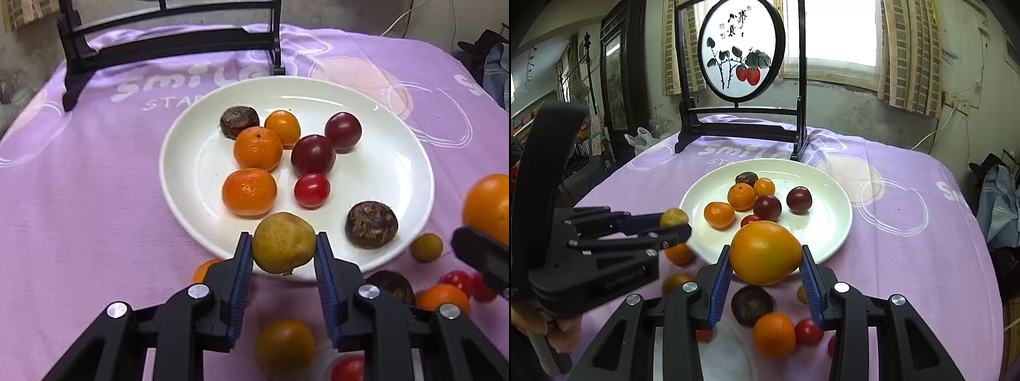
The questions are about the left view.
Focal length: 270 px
Question: From the camera's point of view, is the small yellow-brown fruit at pixel (x=283, y=243) or the white plate at pixel (x=396, y=132) farther away?
A: the small yellow-brown fruit
B: the white plate
Answer: B: the white plate

Question: Find the true width of the small yellow-brown fruit at pixel (x=283, y=243).
A: 2.2 inches
B: 1.0 inches
Answer: B: 1.0 inches

Question: I'd like the distance from the camera to the purple tablecloth at pixel (x=67, y=202).
A: 15.2 inches
B: 8.3 inches
Answer: B: 8.3 inches

